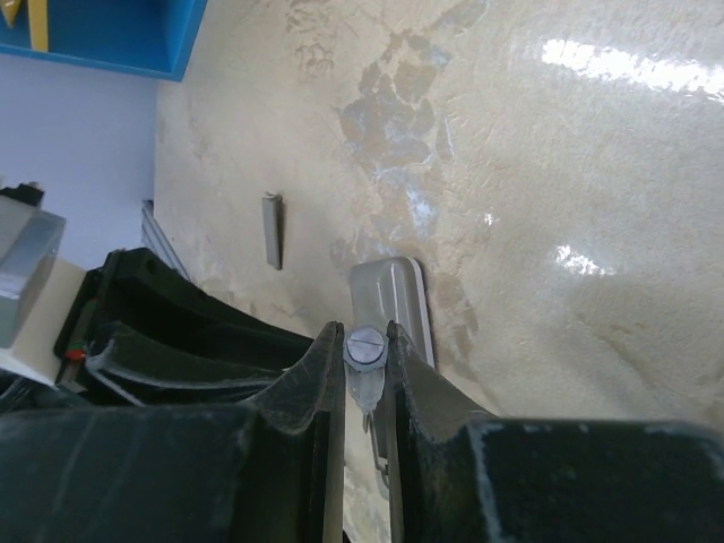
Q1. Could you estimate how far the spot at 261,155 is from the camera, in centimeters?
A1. Depth: 36.8 cm.

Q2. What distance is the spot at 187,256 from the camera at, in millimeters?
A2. 575 mm from the camera.

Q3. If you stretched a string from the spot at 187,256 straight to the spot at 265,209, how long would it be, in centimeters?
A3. I get 27.6 cm.

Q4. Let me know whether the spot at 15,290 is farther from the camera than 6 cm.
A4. yep

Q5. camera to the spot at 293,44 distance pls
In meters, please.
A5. The spot at 293,44 sits about 0.311 m away.

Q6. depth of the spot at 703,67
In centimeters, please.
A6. Maybe 12.7 cm.

